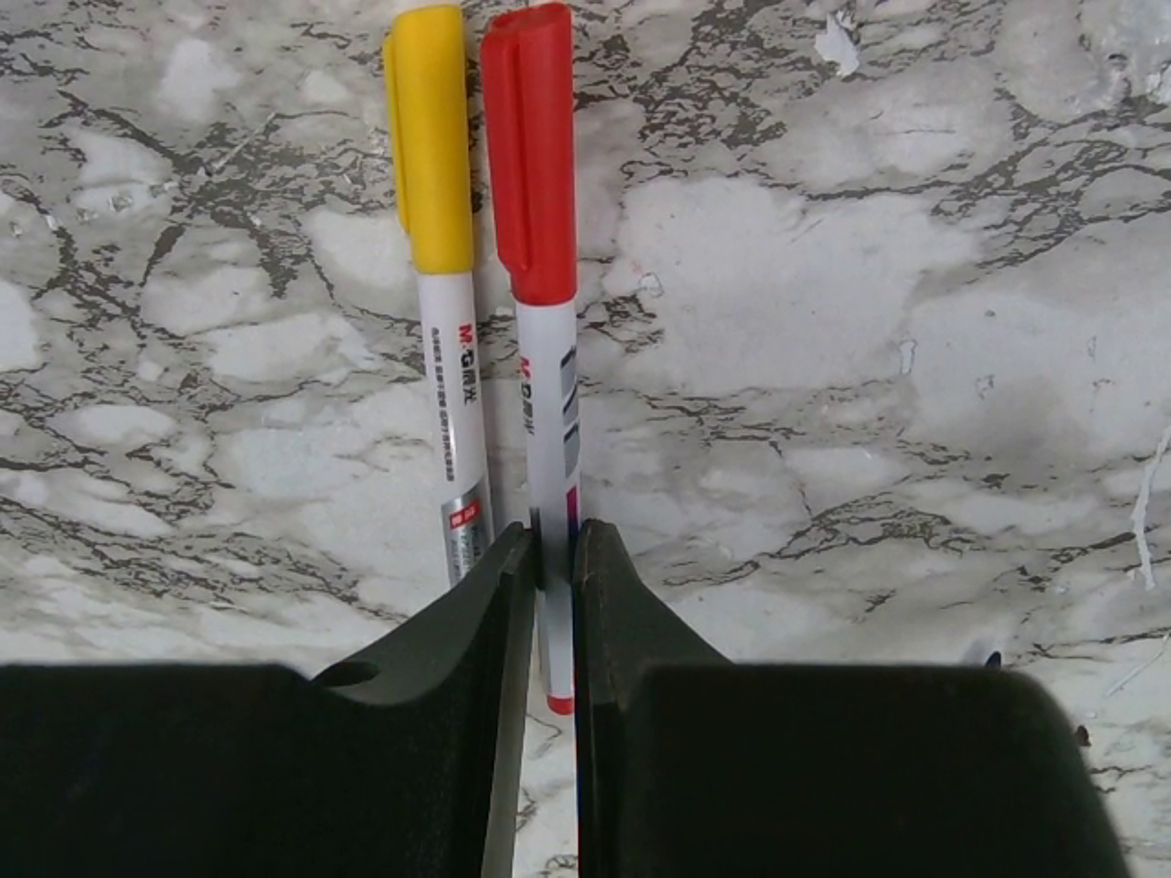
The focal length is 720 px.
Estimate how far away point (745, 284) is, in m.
0.136
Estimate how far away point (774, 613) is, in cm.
16.3
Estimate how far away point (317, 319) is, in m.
0.141
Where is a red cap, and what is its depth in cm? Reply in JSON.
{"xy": [526, 53], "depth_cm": 8.8}
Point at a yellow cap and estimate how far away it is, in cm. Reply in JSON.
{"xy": [425, 41], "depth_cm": 11.3}
